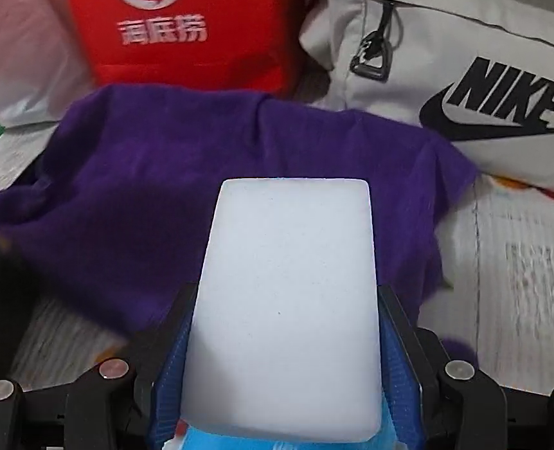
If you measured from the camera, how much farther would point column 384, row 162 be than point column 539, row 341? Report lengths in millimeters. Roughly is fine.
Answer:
79
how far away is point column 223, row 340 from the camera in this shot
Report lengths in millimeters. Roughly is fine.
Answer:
96
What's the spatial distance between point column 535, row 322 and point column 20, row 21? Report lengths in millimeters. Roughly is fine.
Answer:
544
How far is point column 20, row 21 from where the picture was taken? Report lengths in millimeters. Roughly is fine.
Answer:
321
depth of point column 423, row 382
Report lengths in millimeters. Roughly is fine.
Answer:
72
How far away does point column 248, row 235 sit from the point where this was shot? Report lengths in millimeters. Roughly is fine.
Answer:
116
